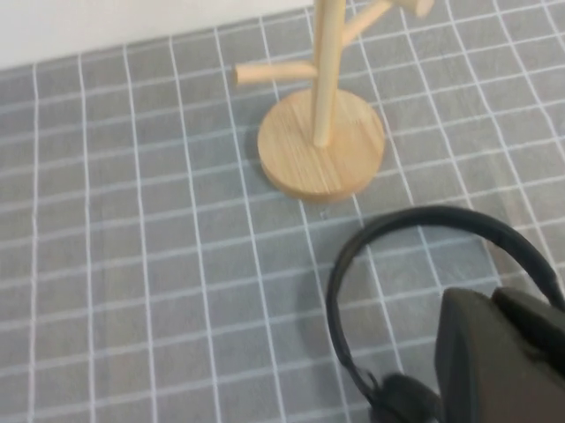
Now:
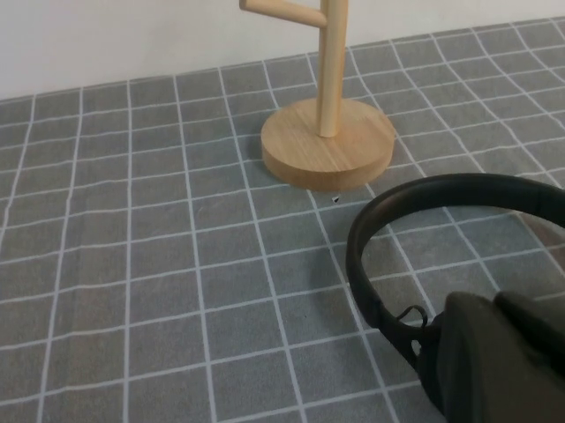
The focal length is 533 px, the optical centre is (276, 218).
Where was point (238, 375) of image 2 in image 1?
[238, 394]
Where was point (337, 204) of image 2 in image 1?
[325, 219]
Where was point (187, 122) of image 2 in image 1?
[187, 106]
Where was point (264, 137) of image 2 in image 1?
[260, 143]
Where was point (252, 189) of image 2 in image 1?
[250, 201]
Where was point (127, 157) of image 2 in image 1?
[133, 153]
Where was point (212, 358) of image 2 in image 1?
[218, 376]
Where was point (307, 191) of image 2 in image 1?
[299, 202]
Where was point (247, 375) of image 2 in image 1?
[245, 394]
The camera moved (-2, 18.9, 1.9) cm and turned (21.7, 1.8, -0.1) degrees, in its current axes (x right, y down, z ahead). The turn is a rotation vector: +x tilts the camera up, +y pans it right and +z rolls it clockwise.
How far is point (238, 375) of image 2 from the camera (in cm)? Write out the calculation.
Match in image 1: (238, 394)
Lens distortion: small
Without the rotation = (238, 394) rotated by (-21.7, -1.8, 0.1) degrees = (209, 666)
Shift in y = 666 − 375 = 291 px
Pixels from centre = 666 − 218 = 448 px
Depth = (focal length × move down − pixels from centre × move ahead) / shift = (533 × 18.9 − 448 × 1.9) / 291 = (10073.7 − 851.2) / 291 = 9222.5 / 291 = 31.7 cm
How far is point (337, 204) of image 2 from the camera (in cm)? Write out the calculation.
Match in image 1: (325, 219)
Lens distortion: small
Without the rotation = (325, 219) rotated by (-21.7, -1.8, 0.1) degrees = (311, 431)
Shift in y = 431 − 204 = 227 px
Pixels from centre = 431 − 218 = 213 px
Depth = (focal length × move down − pixels from centre × move ahead) / shift = (533 × 18.9 − 213 × 1.9) / 227 = (10073.7 − 404.7) / 227 = 9669 / 227 = 42.6 cm
